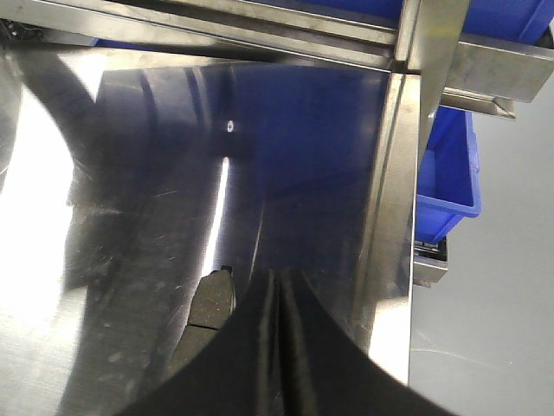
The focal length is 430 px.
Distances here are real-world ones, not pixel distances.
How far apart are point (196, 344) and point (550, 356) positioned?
1092 millimetres

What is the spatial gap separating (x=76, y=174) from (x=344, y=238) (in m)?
0.28

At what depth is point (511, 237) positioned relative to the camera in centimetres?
127.5

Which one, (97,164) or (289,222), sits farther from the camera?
(97,164)

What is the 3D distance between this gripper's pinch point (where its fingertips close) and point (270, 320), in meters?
0.03

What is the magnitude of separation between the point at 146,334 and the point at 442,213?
2.461ft

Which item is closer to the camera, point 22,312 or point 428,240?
point 22,312

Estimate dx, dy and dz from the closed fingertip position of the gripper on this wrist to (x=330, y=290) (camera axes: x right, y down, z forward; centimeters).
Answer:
(4.5, 4.9, 22.6)

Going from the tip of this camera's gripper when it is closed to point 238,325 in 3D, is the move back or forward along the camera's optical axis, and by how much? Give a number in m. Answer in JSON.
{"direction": "back", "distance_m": 0.034}

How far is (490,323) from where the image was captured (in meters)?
1.12

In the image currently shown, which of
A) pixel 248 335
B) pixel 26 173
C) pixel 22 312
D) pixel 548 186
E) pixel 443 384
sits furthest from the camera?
pixel 548 186

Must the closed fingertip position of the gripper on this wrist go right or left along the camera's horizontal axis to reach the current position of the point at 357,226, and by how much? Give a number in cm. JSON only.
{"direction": "right", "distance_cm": 7.3}

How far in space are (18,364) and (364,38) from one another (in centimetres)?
50.1

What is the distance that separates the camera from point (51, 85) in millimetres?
533

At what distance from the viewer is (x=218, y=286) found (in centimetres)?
33.3

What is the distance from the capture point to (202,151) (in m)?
0.45

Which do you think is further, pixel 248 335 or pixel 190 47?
pixel 190 47

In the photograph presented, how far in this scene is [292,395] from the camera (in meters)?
0.08

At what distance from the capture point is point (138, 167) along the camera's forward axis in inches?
17.43

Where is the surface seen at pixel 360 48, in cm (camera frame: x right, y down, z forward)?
(10.9, -18.3, 54.7)

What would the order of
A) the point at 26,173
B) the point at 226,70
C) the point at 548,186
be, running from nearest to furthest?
1. the point at 26,173
2. the point at 226,70
3. the point at 548,186

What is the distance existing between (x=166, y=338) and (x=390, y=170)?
0.26 m

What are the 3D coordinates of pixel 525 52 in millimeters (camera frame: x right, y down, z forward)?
(307, -172, 530)

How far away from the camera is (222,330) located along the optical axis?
8.5 cm

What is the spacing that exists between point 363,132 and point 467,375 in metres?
0.86

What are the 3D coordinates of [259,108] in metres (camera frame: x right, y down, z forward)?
(-0.018, -0.096, 0.492)

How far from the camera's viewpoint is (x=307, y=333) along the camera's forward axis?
0.08 m
